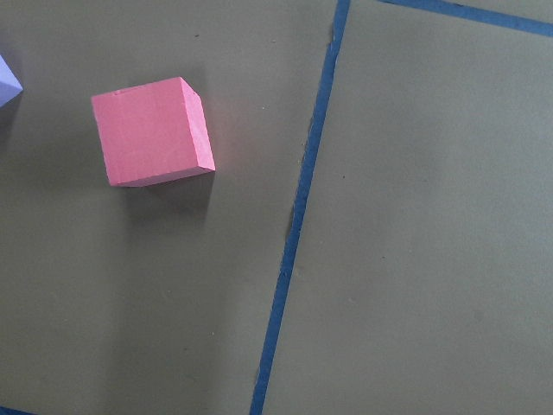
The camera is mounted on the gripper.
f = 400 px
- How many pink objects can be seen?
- There is one pink object.
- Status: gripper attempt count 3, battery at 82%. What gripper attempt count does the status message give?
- The gripper attempt count is 3.
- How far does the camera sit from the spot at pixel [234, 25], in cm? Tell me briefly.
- That's 32.0 cm.
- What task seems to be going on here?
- It looks like a robot or gripper is getting ready to pick up or move blocks on a taped surface.
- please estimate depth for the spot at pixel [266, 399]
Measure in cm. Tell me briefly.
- That's 33.0 cm.
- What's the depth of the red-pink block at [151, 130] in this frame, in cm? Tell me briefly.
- The camera is 26.4 cm from the red-pink block at [151, 130].
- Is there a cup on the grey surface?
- No, there isn't.
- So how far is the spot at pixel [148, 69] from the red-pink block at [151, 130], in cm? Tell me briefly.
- They're about 8.7 cm apart.
